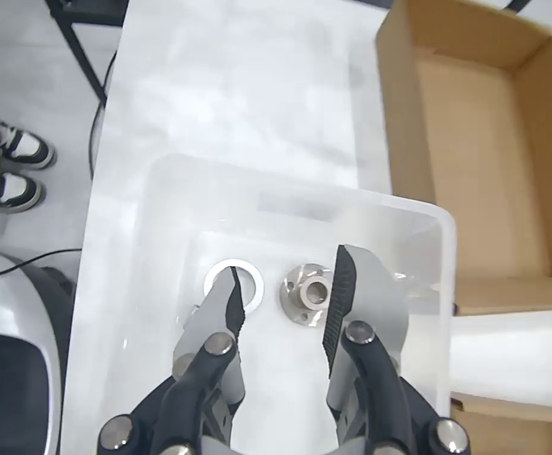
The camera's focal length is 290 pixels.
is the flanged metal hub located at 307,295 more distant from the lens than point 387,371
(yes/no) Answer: yes
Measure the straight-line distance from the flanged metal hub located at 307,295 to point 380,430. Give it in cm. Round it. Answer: About 19 cm apart.
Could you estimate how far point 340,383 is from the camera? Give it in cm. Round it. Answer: That's 9 cm.
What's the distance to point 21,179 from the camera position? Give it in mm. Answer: Approximately 783 mm.
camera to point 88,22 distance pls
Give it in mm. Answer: Its depth is about 562 mm.
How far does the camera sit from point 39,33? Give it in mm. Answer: I'd say 969 mm.
